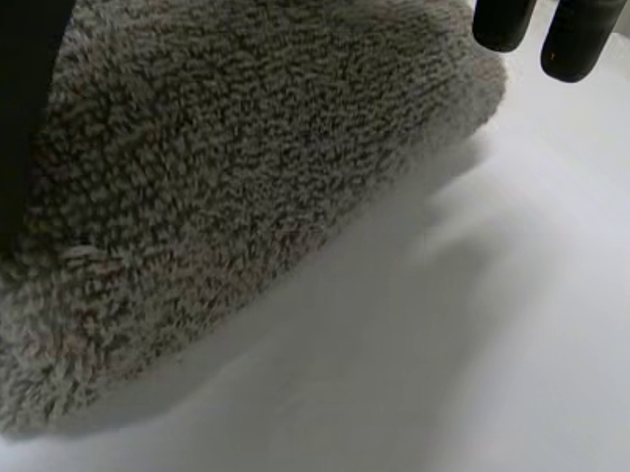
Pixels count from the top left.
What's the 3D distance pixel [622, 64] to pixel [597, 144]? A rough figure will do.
about 17 cm
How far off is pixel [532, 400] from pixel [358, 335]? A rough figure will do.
about 7 cm
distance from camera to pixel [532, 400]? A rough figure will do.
about 22 cm
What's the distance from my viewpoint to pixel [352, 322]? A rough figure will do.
about 23 cm
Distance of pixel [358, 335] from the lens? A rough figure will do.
about 22 cm
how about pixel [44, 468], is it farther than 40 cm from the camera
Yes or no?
no
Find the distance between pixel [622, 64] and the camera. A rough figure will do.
about 50 cm
